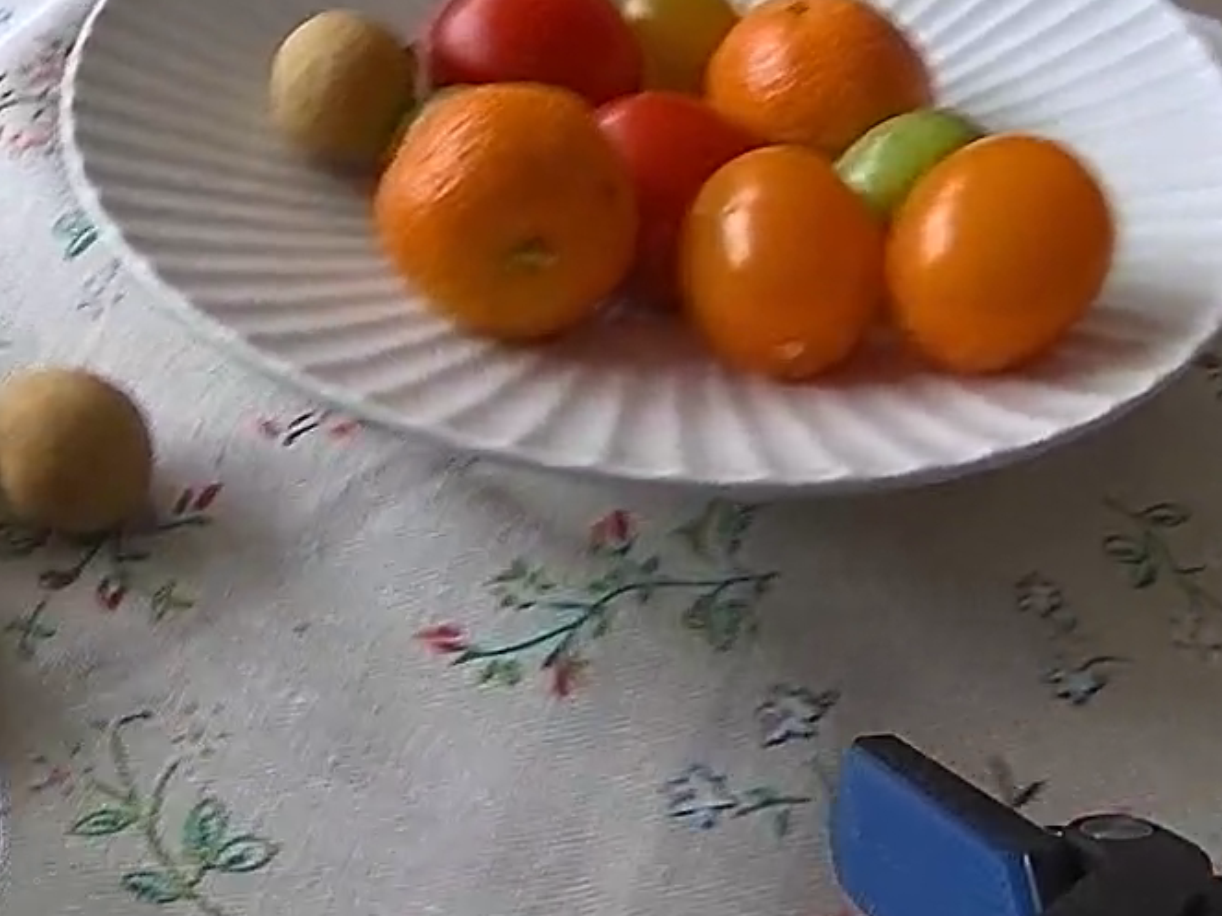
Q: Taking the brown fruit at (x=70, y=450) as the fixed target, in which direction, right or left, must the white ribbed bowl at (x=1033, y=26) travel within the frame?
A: left
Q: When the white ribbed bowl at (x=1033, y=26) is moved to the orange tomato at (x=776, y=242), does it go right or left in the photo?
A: left
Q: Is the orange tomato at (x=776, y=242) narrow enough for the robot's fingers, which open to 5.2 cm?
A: yes
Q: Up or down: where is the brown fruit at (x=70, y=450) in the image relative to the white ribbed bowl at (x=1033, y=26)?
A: down
